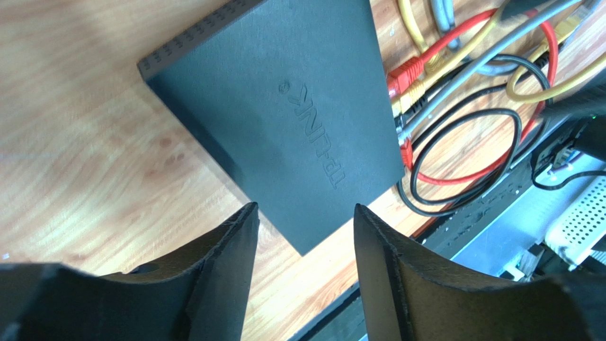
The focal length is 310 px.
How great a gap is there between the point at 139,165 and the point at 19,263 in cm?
7.2

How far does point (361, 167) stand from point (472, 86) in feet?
0.480

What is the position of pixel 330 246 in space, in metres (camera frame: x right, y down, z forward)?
(0.022, 0.068, 0.287)

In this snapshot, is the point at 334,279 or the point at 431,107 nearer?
the point at 431,107

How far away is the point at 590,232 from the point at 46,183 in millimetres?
967

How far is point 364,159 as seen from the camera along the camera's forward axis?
0.200m

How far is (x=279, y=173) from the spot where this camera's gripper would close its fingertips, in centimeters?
3.0

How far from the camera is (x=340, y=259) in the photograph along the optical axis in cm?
31.2

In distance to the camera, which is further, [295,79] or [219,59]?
[295,79]

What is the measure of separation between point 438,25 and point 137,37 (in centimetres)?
17.5

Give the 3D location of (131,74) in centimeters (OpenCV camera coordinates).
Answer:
(-7.4, -4.2, 12.8)

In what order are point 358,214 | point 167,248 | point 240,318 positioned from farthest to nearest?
point 167,248 → point 358,214 → point 240,318

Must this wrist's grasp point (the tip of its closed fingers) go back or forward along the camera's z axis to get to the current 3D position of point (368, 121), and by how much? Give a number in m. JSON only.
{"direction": "forward", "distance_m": 0.032}

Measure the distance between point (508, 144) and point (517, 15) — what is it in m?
0.291

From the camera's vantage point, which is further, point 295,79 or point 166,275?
point 295,79

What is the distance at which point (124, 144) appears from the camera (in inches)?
5.58

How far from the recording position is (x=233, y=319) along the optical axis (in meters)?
0.100

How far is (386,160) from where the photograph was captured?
0.698 feet

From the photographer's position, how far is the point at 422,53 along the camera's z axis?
207mm

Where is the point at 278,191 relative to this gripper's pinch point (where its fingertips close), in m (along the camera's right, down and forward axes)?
(-0.016, -0.009, 0.026)

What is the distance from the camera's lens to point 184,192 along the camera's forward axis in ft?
0.567

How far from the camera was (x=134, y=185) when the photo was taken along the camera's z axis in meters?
0.155

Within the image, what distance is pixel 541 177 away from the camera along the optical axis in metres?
0.477

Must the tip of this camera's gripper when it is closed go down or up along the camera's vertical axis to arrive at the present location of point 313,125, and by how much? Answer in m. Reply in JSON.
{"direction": "up", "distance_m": 0.044}

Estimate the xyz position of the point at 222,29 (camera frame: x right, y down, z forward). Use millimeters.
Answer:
(-32, -54, 115)

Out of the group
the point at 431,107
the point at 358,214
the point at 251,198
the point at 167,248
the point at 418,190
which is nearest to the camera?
the point at 358,214

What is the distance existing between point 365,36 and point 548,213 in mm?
773
